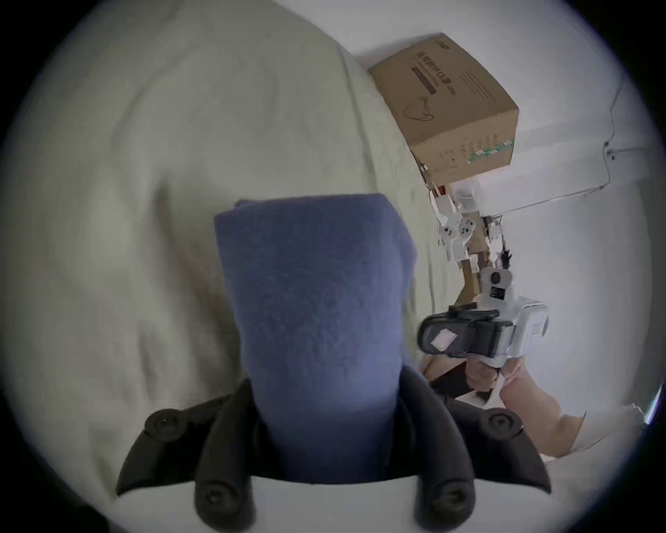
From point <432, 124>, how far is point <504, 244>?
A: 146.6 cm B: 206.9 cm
B: 206.9 cm
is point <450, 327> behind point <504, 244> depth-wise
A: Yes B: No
B: No
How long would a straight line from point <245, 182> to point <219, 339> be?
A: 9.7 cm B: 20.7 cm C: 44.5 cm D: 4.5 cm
A: 9.7 cm
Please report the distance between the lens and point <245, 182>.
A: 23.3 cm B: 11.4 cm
B: 11.4 cm
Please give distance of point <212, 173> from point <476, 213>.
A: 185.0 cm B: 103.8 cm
A: 185.0 cm
